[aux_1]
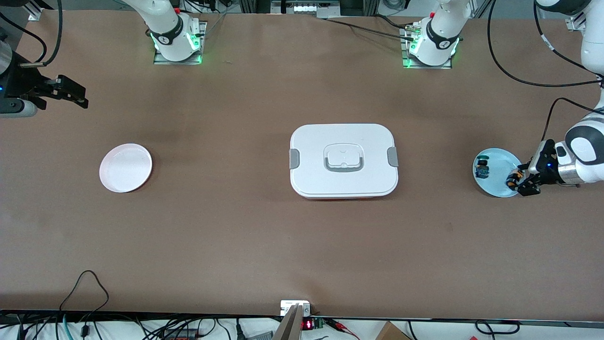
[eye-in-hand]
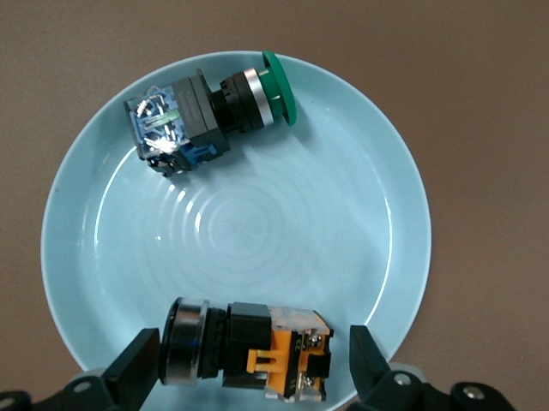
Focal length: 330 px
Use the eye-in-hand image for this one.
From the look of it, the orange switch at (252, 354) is 125 mm from the camera.
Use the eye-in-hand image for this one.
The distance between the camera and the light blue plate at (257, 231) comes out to 173 mm.
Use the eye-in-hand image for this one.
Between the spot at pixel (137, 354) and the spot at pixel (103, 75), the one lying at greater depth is the spot at pixel (103, 75).
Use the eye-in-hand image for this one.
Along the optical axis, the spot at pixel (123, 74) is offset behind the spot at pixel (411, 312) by 47 mm.
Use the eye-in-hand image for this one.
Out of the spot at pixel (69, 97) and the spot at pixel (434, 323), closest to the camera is the spot at pixel (434, 323).
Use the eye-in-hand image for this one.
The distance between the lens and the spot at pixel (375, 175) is 175 mm.
